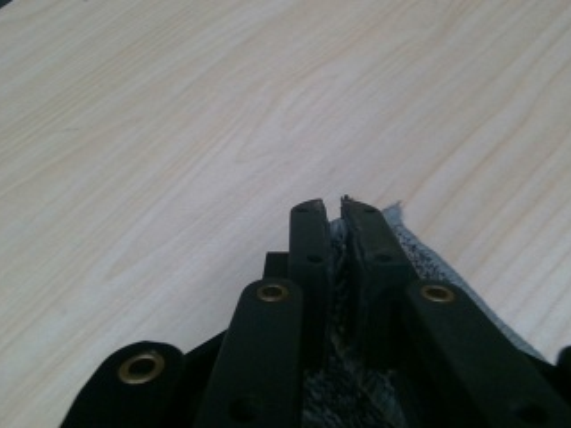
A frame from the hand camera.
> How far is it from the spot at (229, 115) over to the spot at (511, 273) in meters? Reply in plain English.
Around 0.140 m.
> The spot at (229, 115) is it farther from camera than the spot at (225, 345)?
yes
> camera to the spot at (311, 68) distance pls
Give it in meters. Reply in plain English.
Looks like 0.188 m.
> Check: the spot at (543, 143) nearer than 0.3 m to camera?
yes
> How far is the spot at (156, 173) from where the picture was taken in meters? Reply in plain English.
Roughly 0.178 m.
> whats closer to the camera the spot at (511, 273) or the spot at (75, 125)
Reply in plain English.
The spot at (511, 273), I think.
